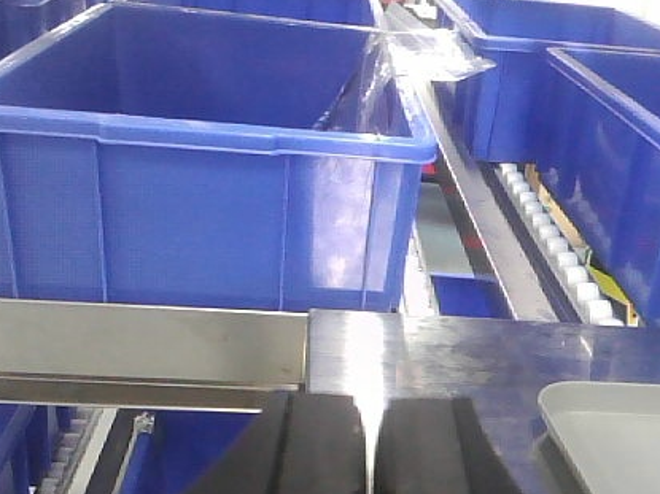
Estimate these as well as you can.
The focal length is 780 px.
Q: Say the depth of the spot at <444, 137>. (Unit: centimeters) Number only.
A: 108.0
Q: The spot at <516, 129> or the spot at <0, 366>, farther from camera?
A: spot at <516, 129>
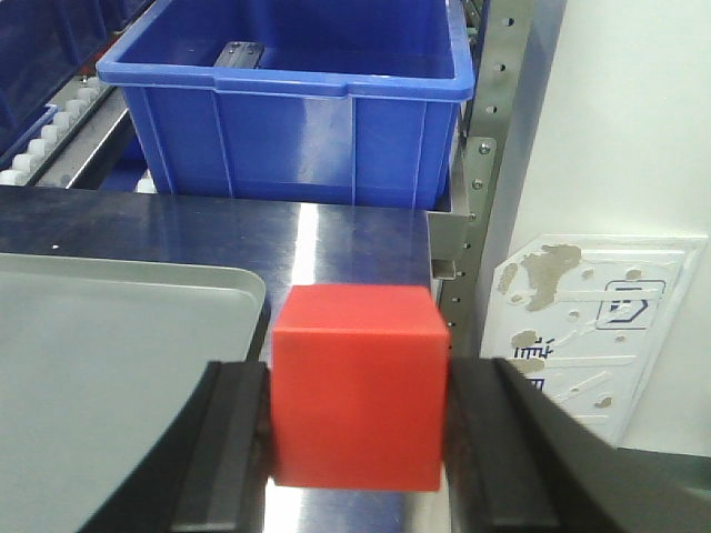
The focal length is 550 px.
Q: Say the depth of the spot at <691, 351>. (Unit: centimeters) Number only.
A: 93.7
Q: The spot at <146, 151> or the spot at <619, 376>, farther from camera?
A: spot at <619, 376>
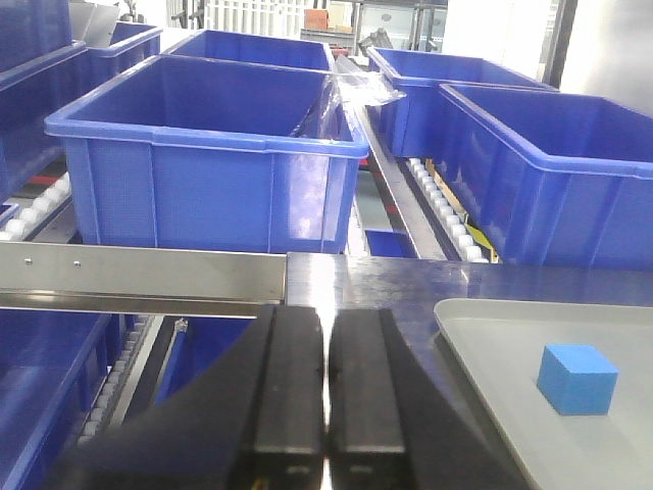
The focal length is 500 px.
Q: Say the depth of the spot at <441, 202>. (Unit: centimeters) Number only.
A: 87.8
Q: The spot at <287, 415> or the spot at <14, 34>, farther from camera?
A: spot at <14, 34>
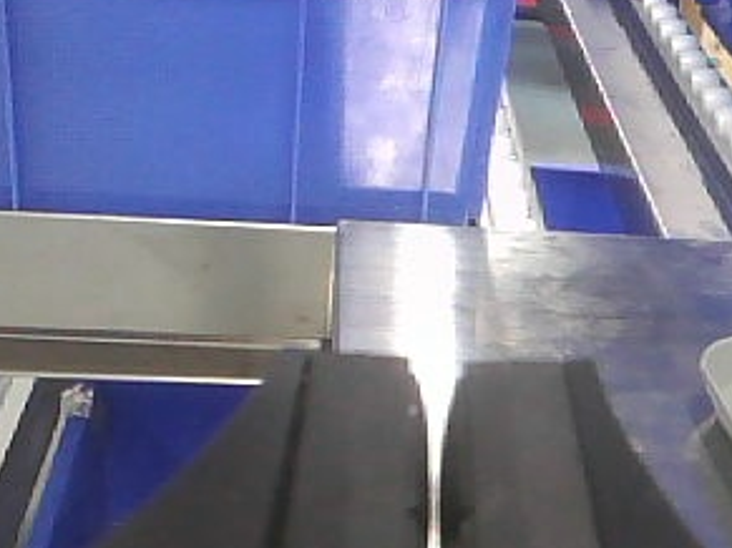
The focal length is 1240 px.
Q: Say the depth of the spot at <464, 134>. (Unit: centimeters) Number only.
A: 60.4
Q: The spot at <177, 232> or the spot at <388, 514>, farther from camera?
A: spot at <177, 232>
